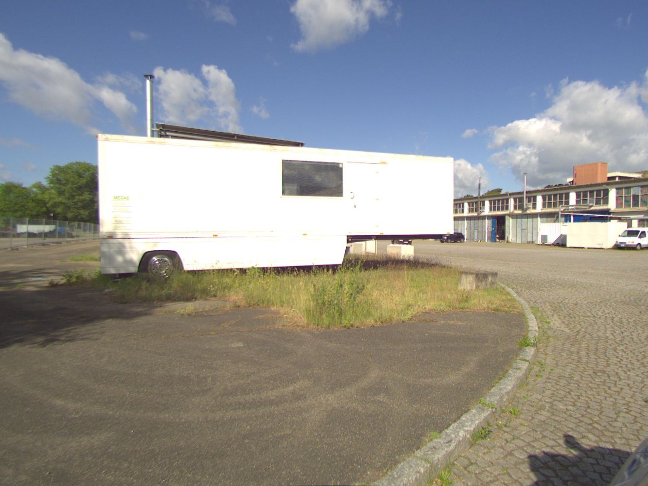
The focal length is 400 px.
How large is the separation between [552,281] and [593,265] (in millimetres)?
8747

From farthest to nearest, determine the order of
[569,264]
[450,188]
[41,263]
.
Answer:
[569,264] > [41,263] > [450,188]

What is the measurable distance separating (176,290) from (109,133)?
4.20 m

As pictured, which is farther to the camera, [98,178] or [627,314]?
[98,178]

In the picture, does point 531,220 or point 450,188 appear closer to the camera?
point 450,188

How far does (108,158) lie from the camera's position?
9.92m

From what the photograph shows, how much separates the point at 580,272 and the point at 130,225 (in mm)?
16013

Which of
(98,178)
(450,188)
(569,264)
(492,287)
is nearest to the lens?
(492,287)

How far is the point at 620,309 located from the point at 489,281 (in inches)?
107

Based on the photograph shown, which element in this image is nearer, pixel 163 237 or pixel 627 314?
pixel 627 314

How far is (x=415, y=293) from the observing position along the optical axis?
339 inches

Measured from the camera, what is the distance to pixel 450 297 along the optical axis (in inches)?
322

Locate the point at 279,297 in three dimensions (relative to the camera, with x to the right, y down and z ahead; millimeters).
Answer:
(-891, 1049, 8083)

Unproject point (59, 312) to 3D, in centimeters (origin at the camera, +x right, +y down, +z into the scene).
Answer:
(-466, 118, 726)

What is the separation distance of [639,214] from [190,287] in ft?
168

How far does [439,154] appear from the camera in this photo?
12783mm

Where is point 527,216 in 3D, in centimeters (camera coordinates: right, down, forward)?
(2946, -368, 5731)

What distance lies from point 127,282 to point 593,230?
147 feet

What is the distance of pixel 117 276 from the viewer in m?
10.0

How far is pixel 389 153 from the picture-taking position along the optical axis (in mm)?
12355

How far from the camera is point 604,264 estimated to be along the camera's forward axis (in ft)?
63.9

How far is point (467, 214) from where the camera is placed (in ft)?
224

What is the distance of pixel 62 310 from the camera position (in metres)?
7.36
